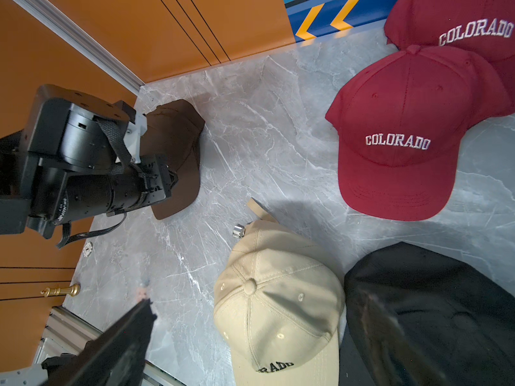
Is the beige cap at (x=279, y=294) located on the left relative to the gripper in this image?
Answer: No.
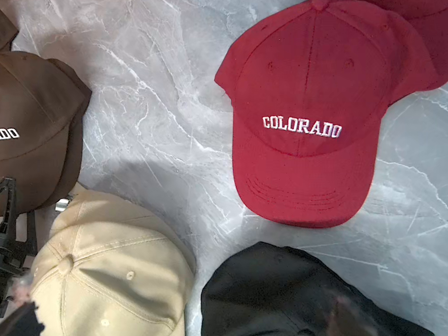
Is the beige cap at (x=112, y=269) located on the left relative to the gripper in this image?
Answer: Yes.
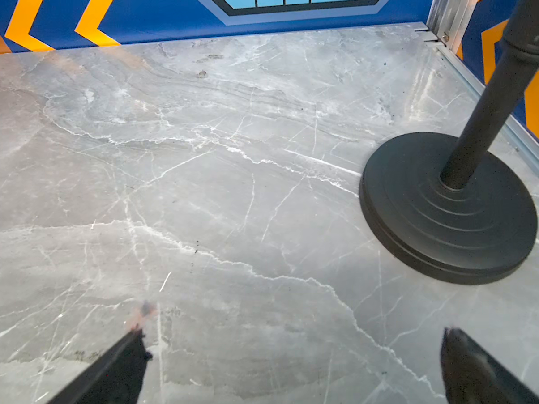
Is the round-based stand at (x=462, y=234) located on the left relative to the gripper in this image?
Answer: No.
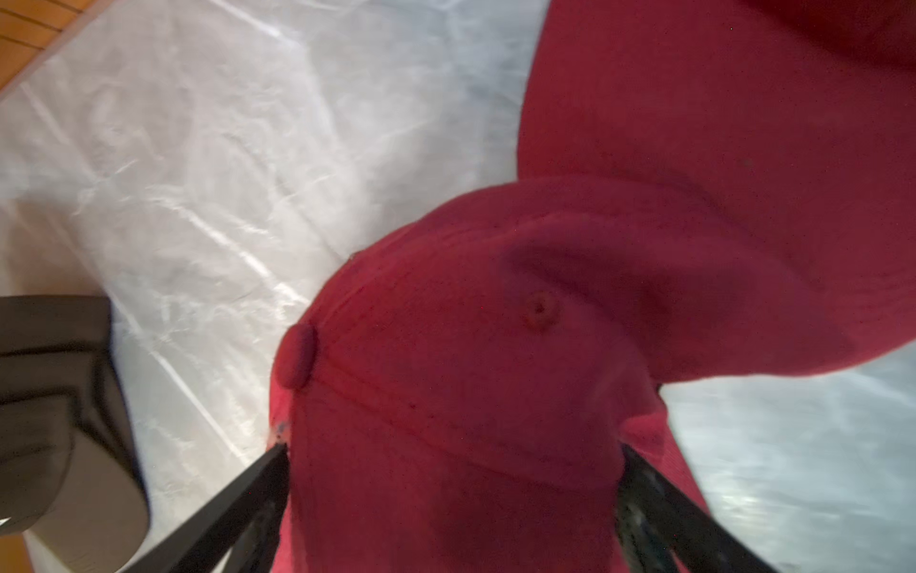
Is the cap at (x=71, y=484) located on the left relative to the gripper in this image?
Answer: Yes.
